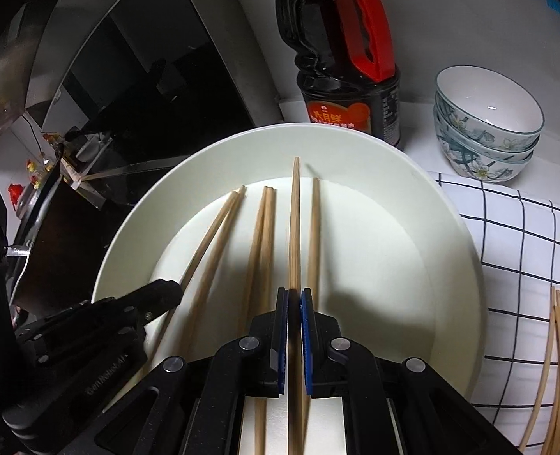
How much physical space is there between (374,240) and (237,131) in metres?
0.221

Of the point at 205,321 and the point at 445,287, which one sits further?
the point at 205,321

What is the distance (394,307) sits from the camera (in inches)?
5.57

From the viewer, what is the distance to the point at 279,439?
11.3 centimetres

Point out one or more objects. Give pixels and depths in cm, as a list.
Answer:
- dark sauce bottle [341, 54]: 15.5 cm
- plate [447, 230]: 10.9 cm

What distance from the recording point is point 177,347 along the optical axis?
17.1 centimetres

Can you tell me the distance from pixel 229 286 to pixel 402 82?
296mm

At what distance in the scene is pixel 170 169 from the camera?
1.315ft

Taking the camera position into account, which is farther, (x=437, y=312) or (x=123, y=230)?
(x=123, y=230)

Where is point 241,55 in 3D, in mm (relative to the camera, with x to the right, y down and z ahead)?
(-48, -202, 227)

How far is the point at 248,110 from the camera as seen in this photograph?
0.857 feet

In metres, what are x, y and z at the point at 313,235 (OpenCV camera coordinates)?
(0.026, 0.006, 0.187)

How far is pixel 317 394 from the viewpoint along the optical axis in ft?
0.209

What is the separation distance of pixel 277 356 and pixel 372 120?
7.79 inches

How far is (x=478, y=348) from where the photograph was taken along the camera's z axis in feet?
0.221

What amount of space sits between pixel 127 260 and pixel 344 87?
257mm

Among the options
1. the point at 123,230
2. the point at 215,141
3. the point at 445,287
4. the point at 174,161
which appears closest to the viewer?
the point at 445,287

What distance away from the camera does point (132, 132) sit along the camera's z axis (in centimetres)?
36.6
